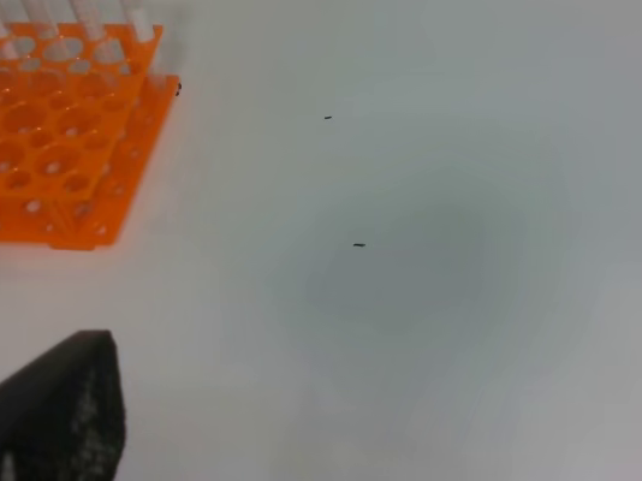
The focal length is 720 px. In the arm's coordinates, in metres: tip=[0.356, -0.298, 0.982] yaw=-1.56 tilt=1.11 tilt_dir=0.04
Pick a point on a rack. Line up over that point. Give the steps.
Rack: at (61, 144)
Going straight down, the gripper lands: below the picture
Gap right in the picture ≈ -0.209 m
Gap up in the picture ≈ 0.271 m
Picture right, in the arm's axes = (cos(yaw), sin(yaw)) = (cos(-1.56), sin(-1.56)) = (0.011, -1.000)
Picture up, in the arm's axes = (-sin(yaw), cos(yaw)) = (1.000, 0.011)
Move = gap right · picture right + gap up · picture up = -0.209 · (0.011, -1.000) + 0.271 · (1.000, 0.011) = (0.269, 0.212) m
Target = tip + move = (0.356, -0.298) + (0.269, 0.212) = (0.625, -0.086) m
Length of the move = √(0.269² + 0.212²) = 0.342 m
Already lined up (within 0.02 m)? 0.342 ≥ 0.02, so no
